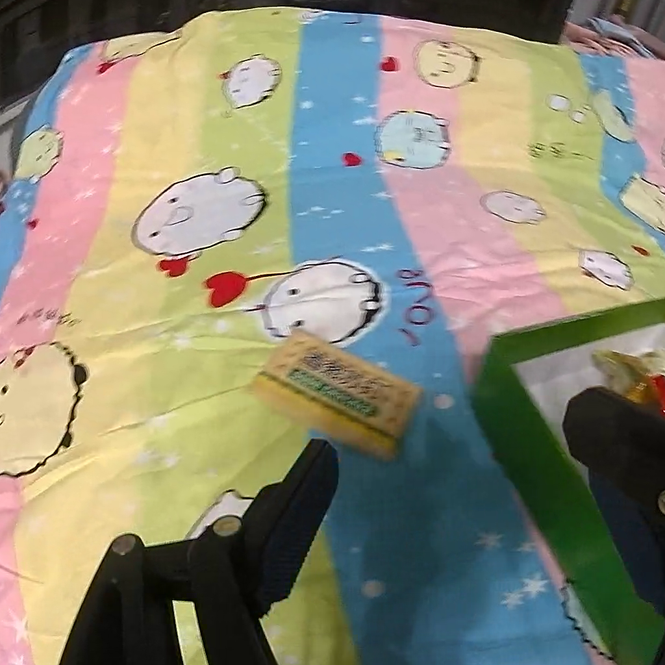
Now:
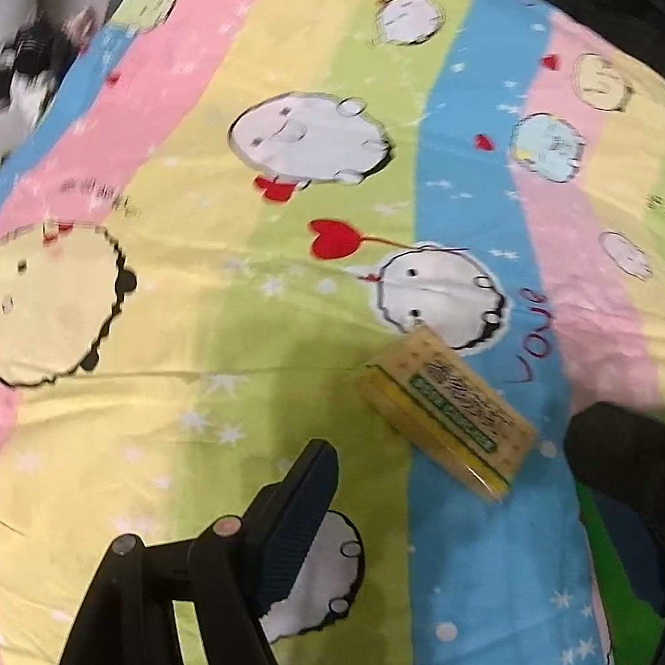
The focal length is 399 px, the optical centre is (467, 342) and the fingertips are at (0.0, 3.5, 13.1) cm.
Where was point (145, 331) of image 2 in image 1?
[100, 405]
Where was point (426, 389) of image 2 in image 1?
[304, 378]
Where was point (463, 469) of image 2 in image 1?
[351, 436]
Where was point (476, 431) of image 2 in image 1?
[354, 401]
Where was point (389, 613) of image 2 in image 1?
[315, 579]
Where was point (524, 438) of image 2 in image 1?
[407, 395]
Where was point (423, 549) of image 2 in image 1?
[335, 515]
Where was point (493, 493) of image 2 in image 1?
[382, 450]
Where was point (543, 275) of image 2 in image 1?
[419, 252]
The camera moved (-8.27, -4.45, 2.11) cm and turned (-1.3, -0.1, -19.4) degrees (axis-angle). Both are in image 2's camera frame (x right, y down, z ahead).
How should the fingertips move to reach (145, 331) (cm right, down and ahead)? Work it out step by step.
In image 1: (100, 405)
Lens distortion: too large to triangulate
Depth ≈ 17.7 cm
Right of the camera ≈ -18.9 cm
Down from the camera ≈ -0.6 cm
Offset = (right, down, depth) − fingertips = (-18.9, -0.6, 17.7) − (0.0, 3.5, 13.1) = (-18.9, -4.1, 4.6) cm
Between the fingers? no
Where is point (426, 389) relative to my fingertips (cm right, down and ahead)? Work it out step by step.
In image 1: (304, 378)
Lens distortion: too large to triangulate
Depth ≈ 22.1 cm
Right of the camera = (x − centre x) × depth ÷ focal length = (426 − 467) × 22.1 ÷ 399 = -2.3 cm
Down from the camera = (y − centre y) × depth ÷ focal length = (389 − 342) × 22.1 ÷ 399 = 2.6 cm
Offset = (right, down, depth) − fingertips = (-2.3, 2.6, 22.1) − (0.0, 3.5, 13.1) = (-2.3, -0.9, 9.0) cm
Between the fingers? no
